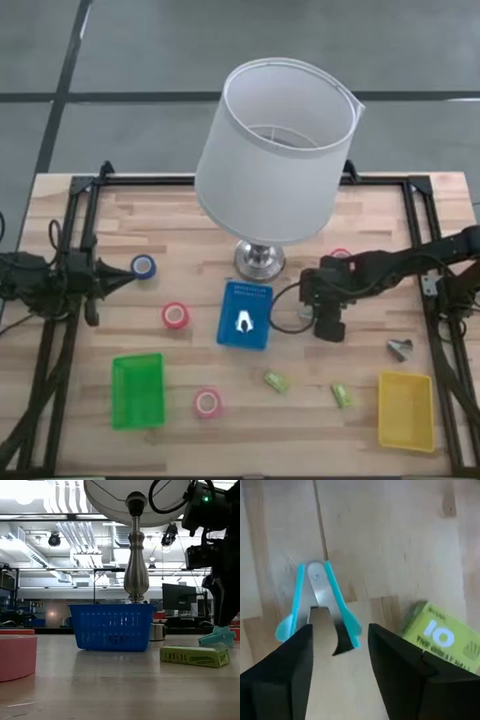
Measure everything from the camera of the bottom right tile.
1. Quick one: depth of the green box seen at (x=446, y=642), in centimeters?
Approximately 14.4 centimeters
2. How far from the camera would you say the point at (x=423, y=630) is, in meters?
Approximately 0.141 meters
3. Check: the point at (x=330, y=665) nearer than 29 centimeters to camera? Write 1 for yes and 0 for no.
1
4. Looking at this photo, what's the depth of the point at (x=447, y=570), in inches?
Approximately 6.2 inches
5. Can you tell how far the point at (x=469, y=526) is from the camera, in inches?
Approximately 6.1 inches
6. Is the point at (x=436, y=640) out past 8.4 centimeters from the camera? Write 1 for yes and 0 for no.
1
